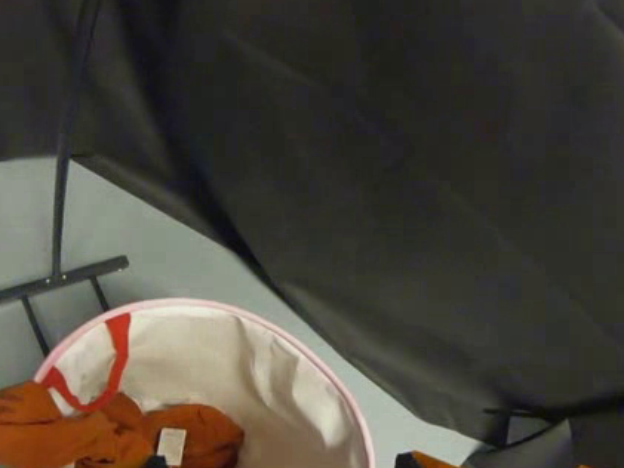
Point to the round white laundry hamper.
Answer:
(313, 402)

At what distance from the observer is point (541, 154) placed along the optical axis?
55.6cm

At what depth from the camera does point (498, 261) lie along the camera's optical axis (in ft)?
2.28

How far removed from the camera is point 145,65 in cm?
73.0

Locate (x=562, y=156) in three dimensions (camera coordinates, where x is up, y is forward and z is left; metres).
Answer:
(0.115, 0.543, -0.323)

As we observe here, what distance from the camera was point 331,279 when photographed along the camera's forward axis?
91.8 cm

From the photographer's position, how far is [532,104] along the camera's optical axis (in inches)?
20.34

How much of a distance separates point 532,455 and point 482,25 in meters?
1.11

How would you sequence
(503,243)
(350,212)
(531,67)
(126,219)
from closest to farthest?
(531,67)
(503,243)
(350,212)
(126,219)

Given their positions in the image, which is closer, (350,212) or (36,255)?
(350,212)

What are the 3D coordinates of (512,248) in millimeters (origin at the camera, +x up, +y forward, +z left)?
(-22, 666, -301)

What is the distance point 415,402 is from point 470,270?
533 mm

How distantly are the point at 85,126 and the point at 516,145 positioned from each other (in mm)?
852

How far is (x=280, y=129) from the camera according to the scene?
71.1cm

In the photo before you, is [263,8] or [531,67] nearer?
[531,67]

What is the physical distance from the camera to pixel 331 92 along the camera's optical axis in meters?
0.63

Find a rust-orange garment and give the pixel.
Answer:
(108, 434)

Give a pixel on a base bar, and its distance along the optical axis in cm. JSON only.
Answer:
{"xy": [54, 283], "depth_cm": 85.5}

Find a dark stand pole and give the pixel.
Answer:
(76, 48)

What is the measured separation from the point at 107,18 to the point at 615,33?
2.489 feet

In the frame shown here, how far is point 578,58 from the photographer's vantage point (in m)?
0.45
